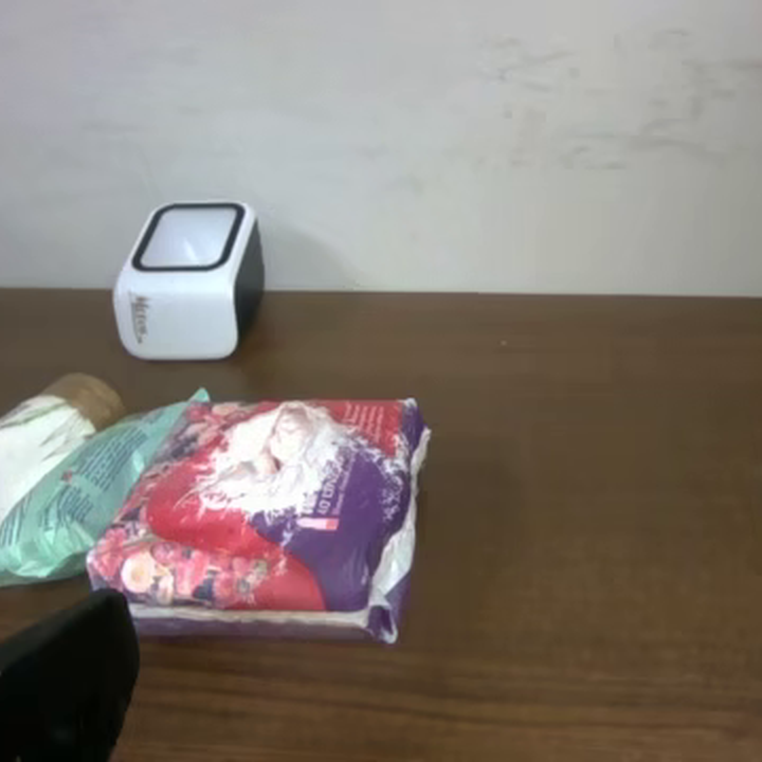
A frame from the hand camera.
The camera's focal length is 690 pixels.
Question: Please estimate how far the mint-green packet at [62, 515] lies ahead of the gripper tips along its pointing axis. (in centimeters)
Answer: 17.5 cm

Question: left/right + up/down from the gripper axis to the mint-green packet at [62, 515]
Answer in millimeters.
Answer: 182 mm to the left, 109 mm down

